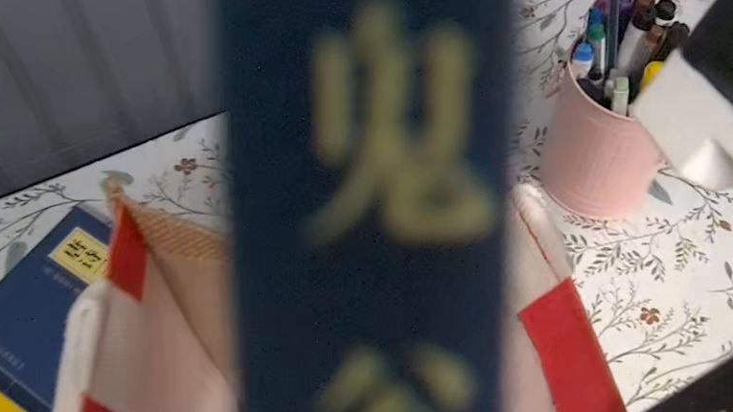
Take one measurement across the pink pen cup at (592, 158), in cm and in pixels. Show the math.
Physical span: about 9.3 cm
Edge pixels: (550, 125), (645, 199)
Span in the image = sqrt((645 - 550)^2 + (199 - 125)^2) = 120 px
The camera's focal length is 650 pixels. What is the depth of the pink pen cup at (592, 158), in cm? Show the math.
Depth = focal length * physical span / span in the image = 650 * 9.3 / 120 = 50.4 cm
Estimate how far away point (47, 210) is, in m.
0.537
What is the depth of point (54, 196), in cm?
54.4
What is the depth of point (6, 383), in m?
0.451
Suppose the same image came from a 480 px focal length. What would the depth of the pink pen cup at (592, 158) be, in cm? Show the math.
Depth = focal length * physical span / span in the image = 480 * 9.3 / 120 = 37.2 cm
